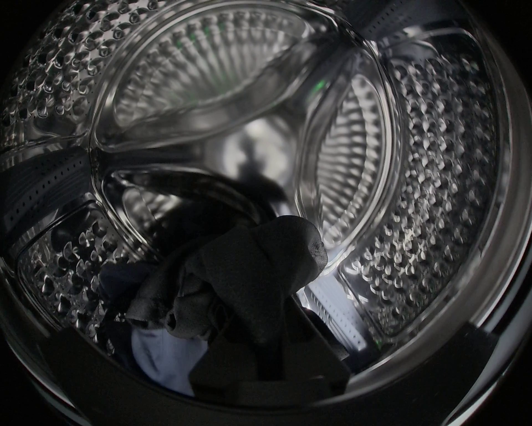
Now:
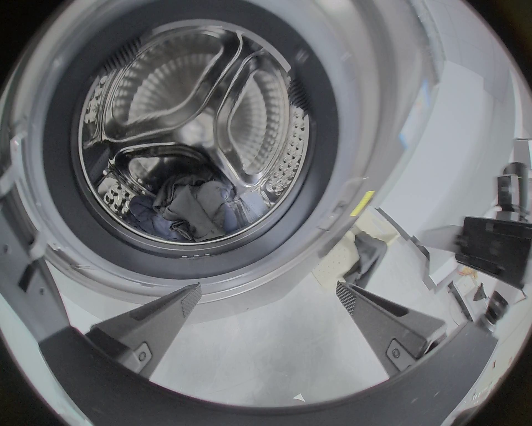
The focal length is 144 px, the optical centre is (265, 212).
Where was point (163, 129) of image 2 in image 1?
[188, 141]
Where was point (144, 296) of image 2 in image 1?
out of view
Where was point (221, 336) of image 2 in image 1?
out of view
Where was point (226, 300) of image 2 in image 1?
out of view
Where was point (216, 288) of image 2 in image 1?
out of view
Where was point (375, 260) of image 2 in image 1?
out of view
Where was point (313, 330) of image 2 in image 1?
out of view
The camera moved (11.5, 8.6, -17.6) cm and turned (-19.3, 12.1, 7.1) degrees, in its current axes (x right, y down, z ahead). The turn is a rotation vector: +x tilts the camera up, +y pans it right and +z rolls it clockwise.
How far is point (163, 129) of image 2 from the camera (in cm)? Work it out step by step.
Same point in image 1: (188, 141)
Lens distortion: too large to triangulate
Depth by eye ≈ 26.3 cm
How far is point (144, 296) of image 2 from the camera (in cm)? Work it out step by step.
Same point in image 1: out of view, so can't triangulate
Depth by eye ≈ 17.2 cm
